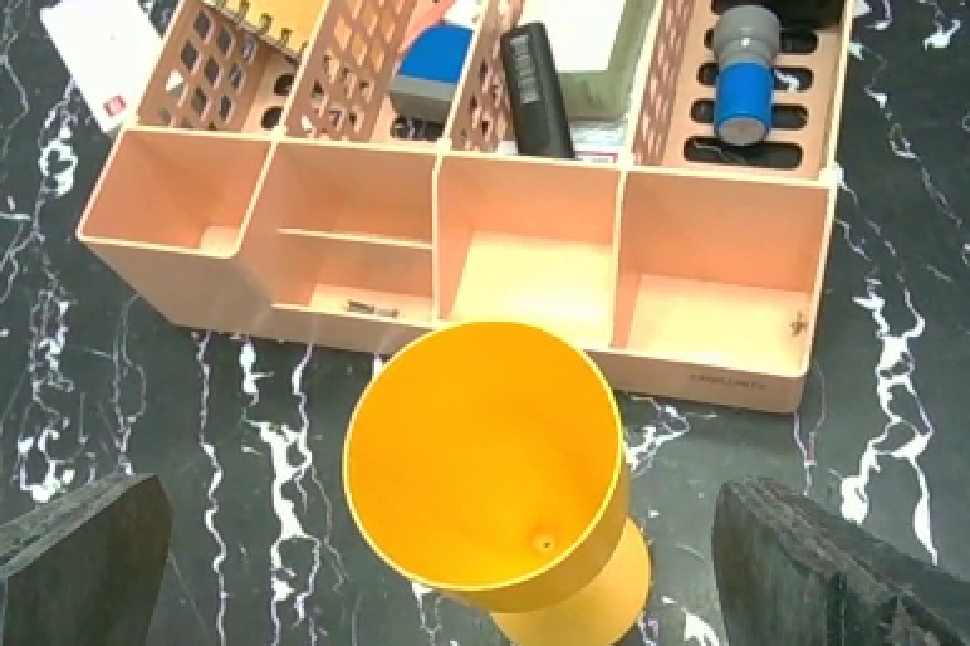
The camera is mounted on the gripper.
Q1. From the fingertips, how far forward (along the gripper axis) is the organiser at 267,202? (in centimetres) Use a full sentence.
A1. Depth-wise, along the approach, the organiser at 267,202 lies in front of the fingers by 26.3 cm.

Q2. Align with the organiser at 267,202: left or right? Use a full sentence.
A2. To grasp the organiser at 267,202, the jaws have to slide left.

